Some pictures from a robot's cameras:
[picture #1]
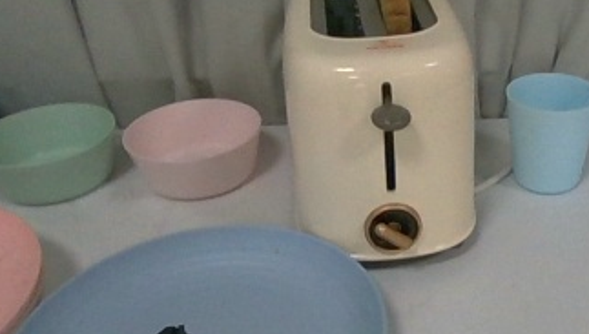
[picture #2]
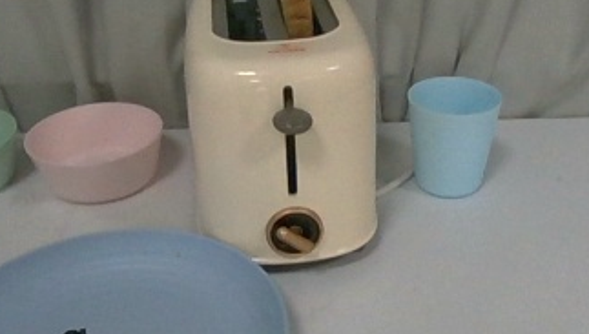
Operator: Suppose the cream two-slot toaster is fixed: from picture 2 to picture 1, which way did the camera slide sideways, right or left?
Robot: left
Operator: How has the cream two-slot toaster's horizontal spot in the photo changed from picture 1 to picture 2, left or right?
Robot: left
